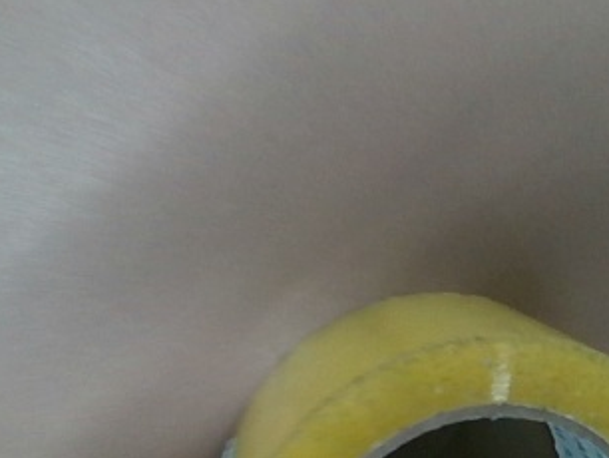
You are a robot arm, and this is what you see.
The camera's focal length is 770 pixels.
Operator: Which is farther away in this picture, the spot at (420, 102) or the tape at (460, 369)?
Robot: spot at (420, 102)
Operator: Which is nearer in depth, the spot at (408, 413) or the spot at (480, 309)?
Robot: spot at (408, 413)
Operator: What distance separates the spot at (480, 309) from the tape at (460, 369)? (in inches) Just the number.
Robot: 1.5
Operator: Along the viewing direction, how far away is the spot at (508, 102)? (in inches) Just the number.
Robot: 7.5
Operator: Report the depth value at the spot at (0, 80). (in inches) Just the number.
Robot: 7.0
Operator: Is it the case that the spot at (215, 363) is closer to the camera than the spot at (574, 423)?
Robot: Nope.
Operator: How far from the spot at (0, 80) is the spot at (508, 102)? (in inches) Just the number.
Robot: 4.7
